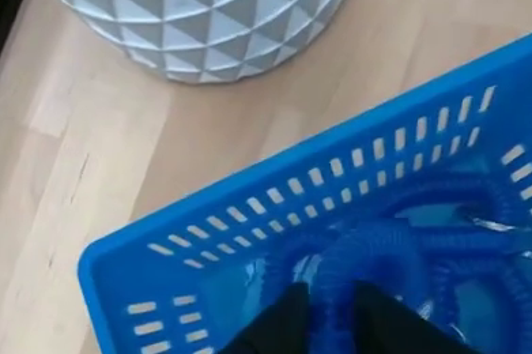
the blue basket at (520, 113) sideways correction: right 6cm
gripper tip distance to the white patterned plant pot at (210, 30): 10cm
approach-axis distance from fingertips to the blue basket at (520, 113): 4cm
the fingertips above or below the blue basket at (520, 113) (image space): below
